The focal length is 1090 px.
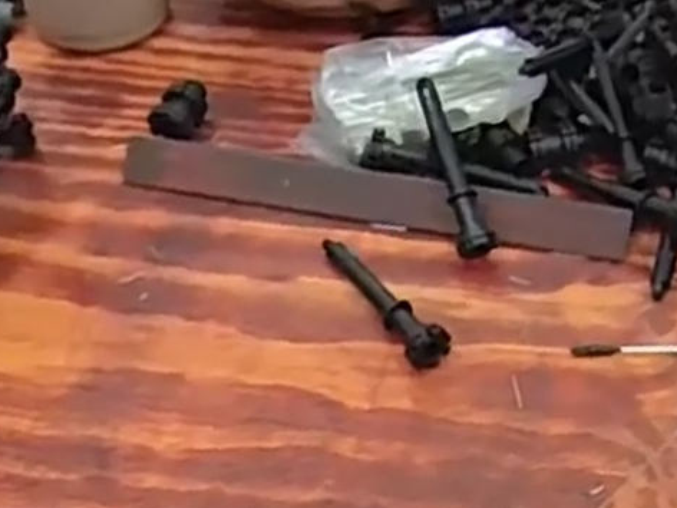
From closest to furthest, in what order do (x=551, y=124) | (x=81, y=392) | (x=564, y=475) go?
1. (x=564, y=475)
2. (x=81, y=392)
3. (x=551, y=124)

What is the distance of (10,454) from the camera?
1.595ft

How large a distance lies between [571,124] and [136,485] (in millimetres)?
291

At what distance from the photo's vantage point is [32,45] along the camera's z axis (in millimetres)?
724

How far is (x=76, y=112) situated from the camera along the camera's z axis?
2.206 feet

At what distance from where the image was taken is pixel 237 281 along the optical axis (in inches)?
21.53

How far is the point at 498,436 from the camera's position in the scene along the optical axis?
46.3 centimetres

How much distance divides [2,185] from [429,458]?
0.297m

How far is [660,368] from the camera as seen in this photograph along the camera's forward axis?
47.8cm

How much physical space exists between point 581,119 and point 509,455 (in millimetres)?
209

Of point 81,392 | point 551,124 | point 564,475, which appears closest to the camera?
point 564,475

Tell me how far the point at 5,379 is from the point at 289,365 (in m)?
0.127

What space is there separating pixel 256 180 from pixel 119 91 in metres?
0.134

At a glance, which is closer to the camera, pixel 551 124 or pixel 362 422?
pixel 362 422

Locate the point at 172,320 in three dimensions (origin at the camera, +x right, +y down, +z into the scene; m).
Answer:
(-0.075, 0.032, 0.532)

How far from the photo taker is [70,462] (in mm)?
478

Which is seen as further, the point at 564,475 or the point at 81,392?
the point at 81,392

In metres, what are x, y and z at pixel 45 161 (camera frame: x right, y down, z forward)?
(-0.156, -0.049, 0.638)

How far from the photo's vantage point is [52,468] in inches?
18.80

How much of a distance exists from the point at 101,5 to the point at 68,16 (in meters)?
0.021

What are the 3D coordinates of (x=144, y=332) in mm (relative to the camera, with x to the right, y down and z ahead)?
(-88, 38, 529)

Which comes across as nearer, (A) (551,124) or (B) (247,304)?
(B) (247,304)

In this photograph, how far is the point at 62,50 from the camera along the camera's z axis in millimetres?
718
